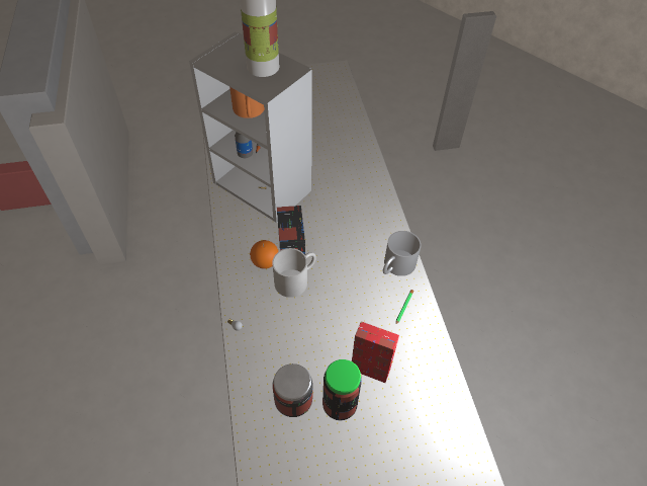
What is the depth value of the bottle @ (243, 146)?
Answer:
1.48 m
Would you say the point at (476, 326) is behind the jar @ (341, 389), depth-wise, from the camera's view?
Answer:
yes
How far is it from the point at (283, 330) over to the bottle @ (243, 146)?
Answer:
0.49 m
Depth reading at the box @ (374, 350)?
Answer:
1.19 m
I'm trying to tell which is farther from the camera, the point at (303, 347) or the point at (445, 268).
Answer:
the point at (445, 268)
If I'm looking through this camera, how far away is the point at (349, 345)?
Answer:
1.34 m
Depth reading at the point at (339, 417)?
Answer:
1.21 m
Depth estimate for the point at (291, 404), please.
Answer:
1.17 m
